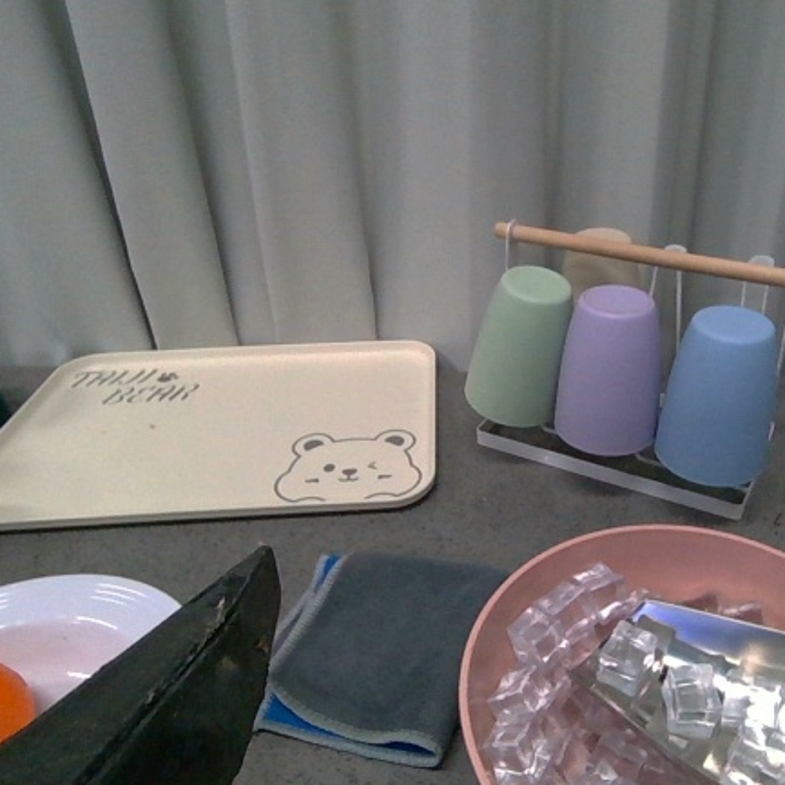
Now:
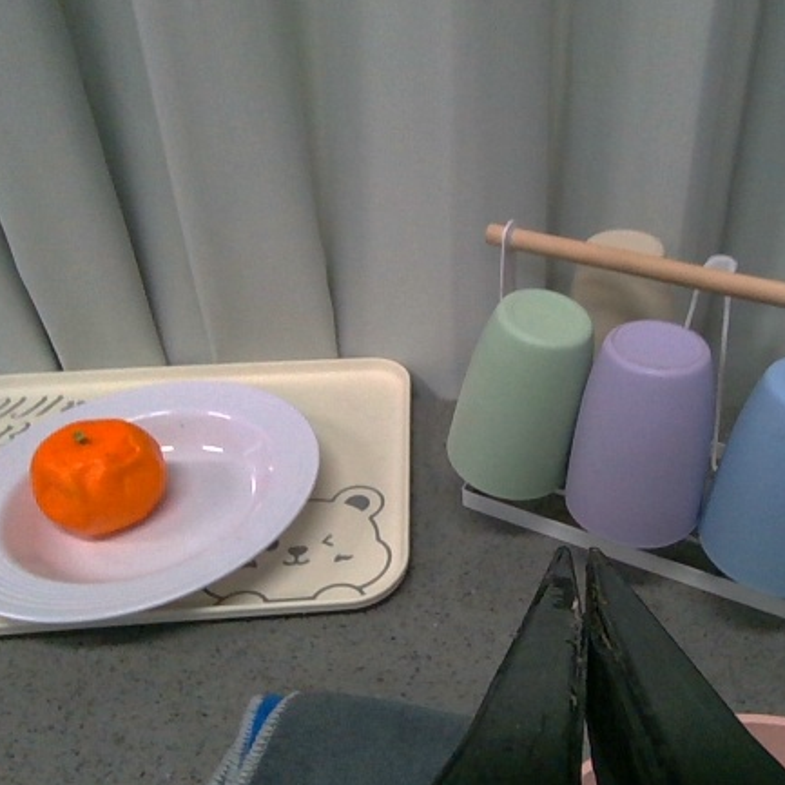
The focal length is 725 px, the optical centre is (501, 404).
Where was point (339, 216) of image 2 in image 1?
[380, 222]
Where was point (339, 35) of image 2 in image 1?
[384, 82]
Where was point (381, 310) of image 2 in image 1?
[412, 299]
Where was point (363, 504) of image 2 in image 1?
[399, 442]
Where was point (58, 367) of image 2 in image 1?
[154, 346]
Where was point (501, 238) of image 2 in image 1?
[505, 233]
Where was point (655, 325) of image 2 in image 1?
[617, 287]
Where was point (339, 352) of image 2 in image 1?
[378, 335]
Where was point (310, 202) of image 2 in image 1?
[358, 210]
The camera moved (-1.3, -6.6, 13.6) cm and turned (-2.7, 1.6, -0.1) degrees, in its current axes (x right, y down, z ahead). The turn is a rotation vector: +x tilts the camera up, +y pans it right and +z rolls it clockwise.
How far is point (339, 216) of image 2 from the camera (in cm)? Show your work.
Same point in image 1: (380, 222)
Lens distortion: small
With the camera's turn undone = (380, 222) rotated by (2.7, -1.6, 0.1) degrees = (358, 184)
Shift in y = 184 − 216 = -32 px
Pixels from centre = 184 − 404 = -220 px
Depth = (focal length × move down − pixels from centre × move ahead) / shift = (725 × (-6.6) − (-220) × 13.6) / (-32) = (-4785 − (-2992)) / (-32) = -1793 / (-32) = 56.0 cm
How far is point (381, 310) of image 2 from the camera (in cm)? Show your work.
Same point in image 1: (412, 299)
Lens distortion: small
With the camera's turn undone = (412, 299) rotated by (2.7, -1.6, 0.1) degrees = (391, 263)
Shift in y = 263 − 310 = -47 px
Pixels from centre = 263 − 404 = -141 px
Depth = (focal length × move down − pixels from centre × move ahead) / shift = (725 × (-6.6) − (-141) × 13.6) / (-47) = (-4785 − (-1917.6)) / (-47) = -2867.4 / (-47) = 61.0 cm
